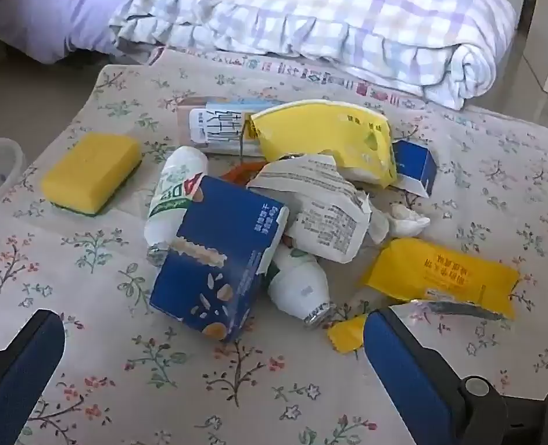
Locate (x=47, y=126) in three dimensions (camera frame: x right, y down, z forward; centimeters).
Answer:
(-67.6, -29.0, 89.5)

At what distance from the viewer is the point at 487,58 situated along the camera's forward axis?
33.5cm

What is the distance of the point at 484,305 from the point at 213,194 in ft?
0.669

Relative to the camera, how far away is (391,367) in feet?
0.301

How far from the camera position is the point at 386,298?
25.2cm

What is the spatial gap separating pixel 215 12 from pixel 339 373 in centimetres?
51.5

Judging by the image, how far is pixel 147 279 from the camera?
0.799 feet

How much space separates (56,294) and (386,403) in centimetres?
24.0

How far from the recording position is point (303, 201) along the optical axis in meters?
0.229

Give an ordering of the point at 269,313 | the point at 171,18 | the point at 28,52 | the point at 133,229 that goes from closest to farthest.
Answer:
the point at 269,313 < the point at 133,229 < the point at 171,18 < the point at 28,52

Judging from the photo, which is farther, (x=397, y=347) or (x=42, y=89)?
(x=42, y=89)

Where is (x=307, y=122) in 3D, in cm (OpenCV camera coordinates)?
(2.8, -8.0, 28.1)

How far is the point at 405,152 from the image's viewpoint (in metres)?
0.331

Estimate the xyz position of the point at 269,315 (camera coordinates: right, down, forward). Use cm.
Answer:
(-0.2, 6.2, 23.5)

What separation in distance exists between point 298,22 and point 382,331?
44.4cm

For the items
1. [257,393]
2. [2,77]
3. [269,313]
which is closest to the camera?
[257,393]

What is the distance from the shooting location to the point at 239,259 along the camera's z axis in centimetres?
20.8

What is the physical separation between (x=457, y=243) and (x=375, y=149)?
111mm

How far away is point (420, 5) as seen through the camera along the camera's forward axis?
36.6cm

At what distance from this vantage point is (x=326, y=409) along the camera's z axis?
0.634 feet

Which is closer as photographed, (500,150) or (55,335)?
(55,335)

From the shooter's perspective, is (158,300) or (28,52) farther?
(28,52)

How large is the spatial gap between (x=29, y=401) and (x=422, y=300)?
0.228 metres
